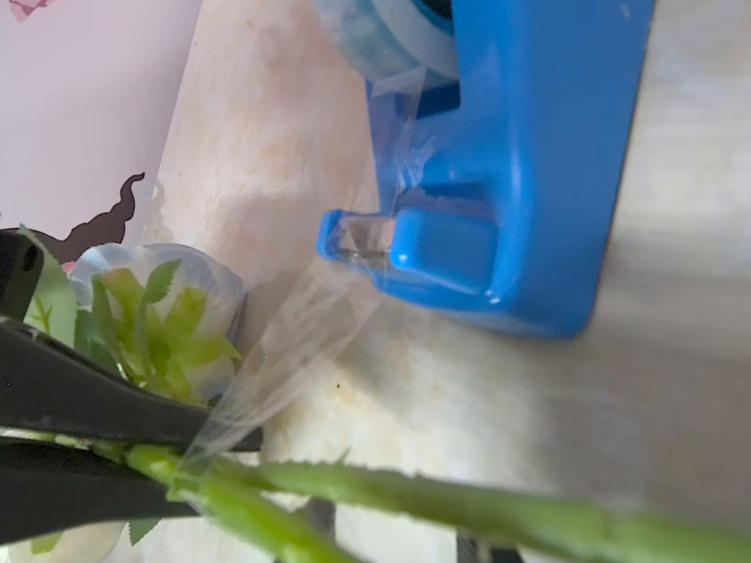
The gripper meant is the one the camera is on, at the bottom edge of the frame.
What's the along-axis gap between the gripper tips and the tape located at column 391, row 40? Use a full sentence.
The approach depth from the fingertips to the tape located at column 391, row 40 is about 4.5 cm.
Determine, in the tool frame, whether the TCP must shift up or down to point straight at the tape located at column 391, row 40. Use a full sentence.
For pointing at the tape located at column 391, row 40, the required vertical shift in the gripper's own frame is up.
